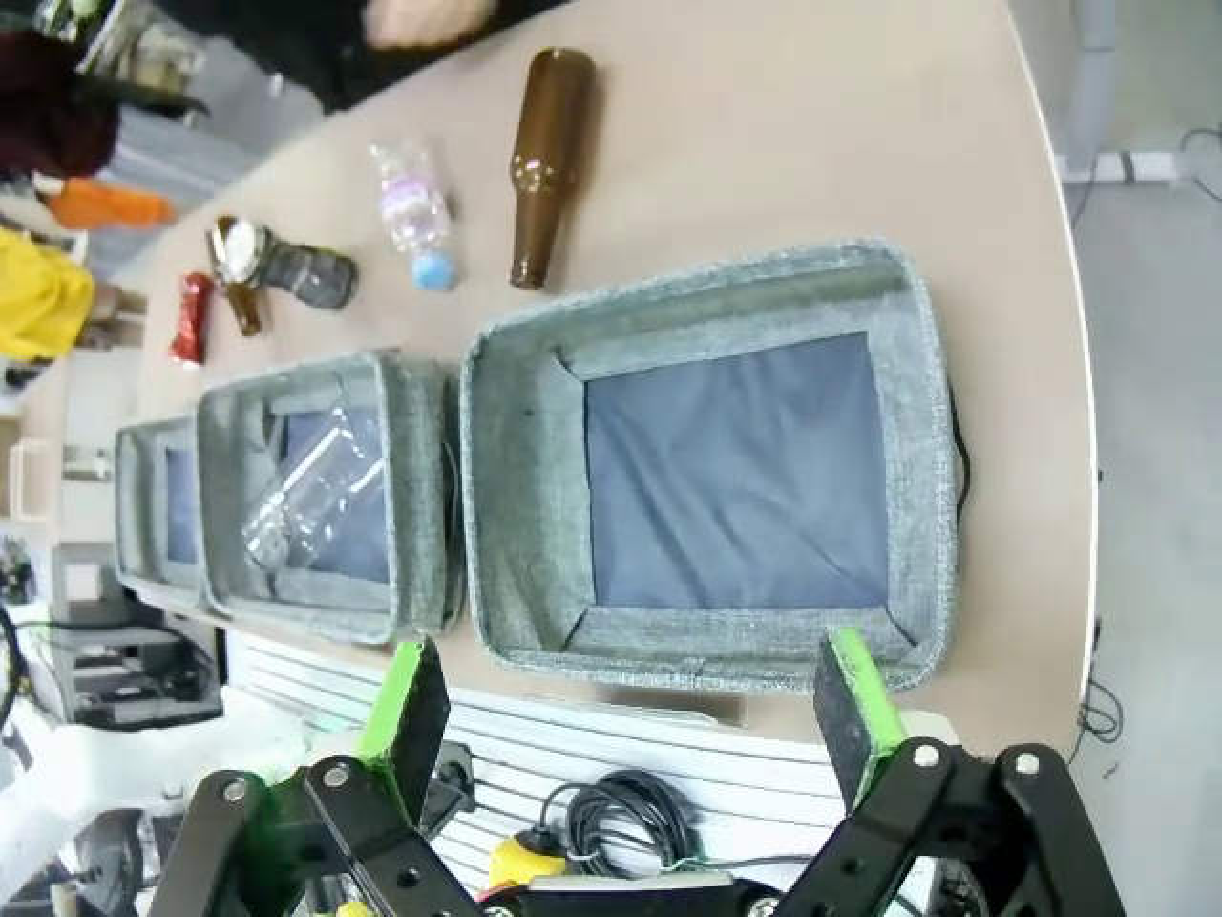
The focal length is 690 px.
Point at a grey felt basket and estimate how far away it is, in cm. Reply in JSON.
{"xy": [554, 373], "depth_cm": 48.8}
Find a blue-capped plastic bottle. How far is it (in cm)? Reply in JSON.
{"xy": [413, 209], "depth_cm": 53.8}
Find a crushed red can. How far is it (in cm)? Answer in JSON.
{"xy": [197, 285], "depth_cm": 78.0}
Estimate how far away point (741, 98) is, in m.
0.44
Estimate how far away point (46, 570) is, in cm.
166.9
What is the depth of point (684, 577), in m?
0.44
